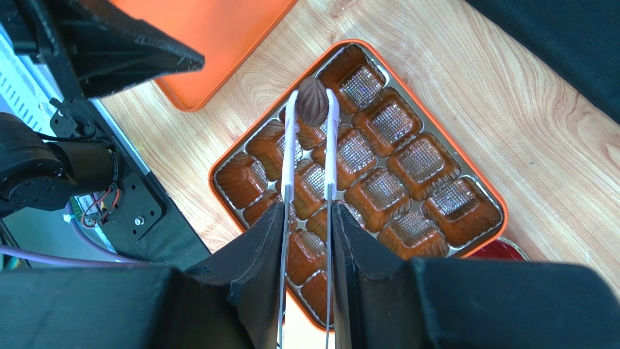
From the viewpoint of this photo, the surface at column 166, row 42 is 19.0 centimeters away.
Comparing the surface at column 441, row 232 and the surface at column 28, row 186, the smaller distance from the camera belongs to the surface at column 441, row 232.
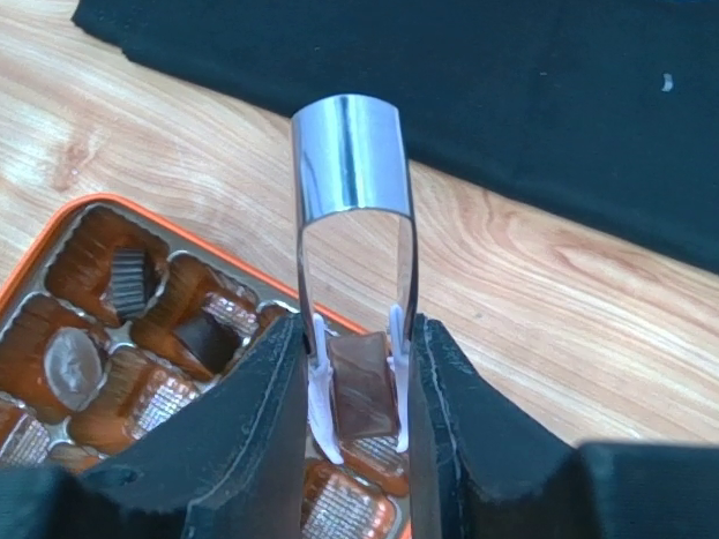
From the viewpoint of this photo, the surface at column 392, row 388 is 14.1 centimeters away.
Comparing the surface at column 441, row 395 and the surface at column 233, row 37, the smaller distance from the camera belongs to the surface at column 441, row 395.
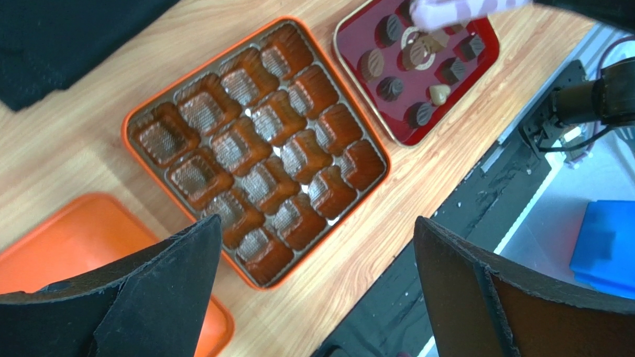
From the viewpoint of this photo, the surface at column 501, row 27 is 50.4 centimeters away.
Comparing the surface at column 285, row 10 and the surface at column 192, row 233, the smaller distance from the camera belongs to the surface at column 192, row 233.
